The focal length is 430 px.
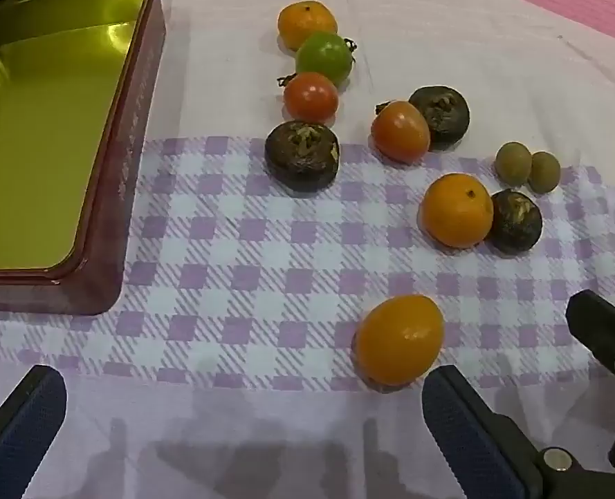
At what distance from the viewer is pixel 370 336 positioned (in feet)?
0.596

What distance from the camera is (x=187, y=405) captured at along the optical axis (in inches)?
6.97

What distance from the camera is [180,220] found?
0.215m

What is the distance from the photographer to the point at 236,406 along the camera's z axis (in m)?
0.180

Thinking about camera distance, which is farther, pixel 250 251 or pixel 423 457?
pixel 250 251

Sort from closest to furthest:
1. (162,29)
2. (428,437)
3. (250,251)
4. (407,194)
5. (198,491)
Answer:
(198,491)
(428,437)
(250,251)
(407,194)
(162,29)

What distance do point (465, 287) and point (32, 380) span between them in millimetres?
200

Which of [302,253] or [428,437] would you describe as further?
[302,253]

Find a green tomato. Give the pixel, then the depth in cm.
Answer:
[324,57], 24.1 cm

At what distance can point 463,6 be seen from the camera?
1.099ft

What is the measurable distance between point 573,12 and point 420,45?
27.8 centimetres

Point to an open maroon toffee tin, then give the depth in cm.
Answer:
(107, 162), 17.1 cm

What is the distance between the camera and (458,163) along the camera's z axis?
0.820ft

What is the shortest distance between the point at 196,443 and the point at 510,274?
0.185 m

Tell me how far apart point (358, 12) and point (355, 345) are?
265 mm

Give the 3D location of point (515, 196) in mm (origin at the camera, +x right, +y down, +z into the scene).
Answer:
(117, -29, 219)

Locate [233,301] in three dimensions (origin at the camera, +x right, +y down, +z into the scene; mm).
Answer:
(-35, 25, 200)

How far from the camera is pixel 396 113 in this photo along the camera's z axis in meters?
0.225

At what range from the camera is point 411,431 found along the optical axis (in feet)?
0.598
